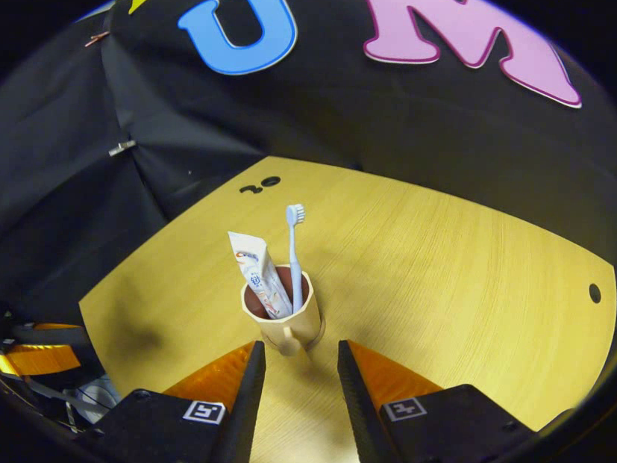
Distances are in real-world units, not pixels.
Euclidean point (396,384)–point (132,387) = 0.393 m
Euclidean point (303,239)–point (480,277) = 0.308 m
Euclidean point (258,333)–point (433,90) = 0.493 m
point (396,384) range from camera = 0.083 m
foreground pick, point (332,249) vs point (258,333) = Point (258,333)
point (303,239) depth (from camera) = 0.425 m
